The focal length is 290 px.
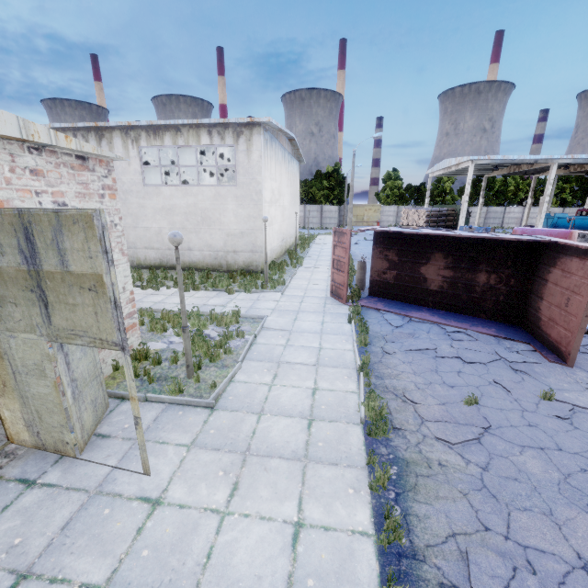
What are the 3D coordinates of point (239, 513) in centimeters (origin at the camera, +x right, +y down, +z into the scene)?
(-75, 299, 402)

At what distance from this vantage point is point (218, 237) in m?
17.2

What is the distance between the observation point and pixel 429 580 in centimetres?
332

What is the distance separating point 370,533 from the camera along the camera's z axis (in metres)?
3.79

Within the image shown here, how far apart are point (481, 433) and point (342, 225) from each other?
49.7 metres

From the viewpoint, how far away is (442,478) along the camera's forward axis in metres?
4.56

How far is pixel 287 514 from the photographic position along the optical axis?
4.01 m

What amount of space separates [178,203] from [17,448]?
47.3 ft

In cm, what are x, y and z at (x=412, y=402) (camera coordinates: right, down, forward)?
(253, 232, 626)

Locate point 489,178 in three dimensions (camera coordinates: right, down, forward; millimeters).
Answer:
(34573, -20418, 52062)

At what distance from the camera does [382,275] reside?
12562mm

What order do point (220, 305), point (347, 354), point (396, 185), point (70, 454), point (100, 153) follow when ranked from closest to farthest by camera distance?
point (70, 454)
point (100, 153)
point (347, 354)
point (220, 305)
point (396, 185)

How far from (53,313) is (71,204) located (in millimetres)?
3177

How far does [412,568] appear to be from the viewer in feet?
11.2

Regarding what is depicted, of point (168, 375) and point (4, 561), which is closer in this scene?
point (4, 561)

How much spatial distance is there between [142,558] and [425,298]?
11186 mm

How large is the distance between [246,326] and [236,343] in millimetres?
1247

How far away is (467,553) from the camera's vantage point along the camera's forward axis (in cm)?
349

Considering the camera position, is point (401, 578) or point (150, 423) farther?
point (150, 423)

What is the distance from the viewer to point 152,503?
4129 millimetres

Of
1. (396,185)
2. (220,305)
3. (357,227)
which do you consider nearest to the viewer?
(220,305)

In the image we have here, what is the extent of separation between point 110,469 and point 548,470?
697 centimetres

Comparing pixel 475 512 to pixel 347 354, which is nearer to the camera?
pixel 475 512
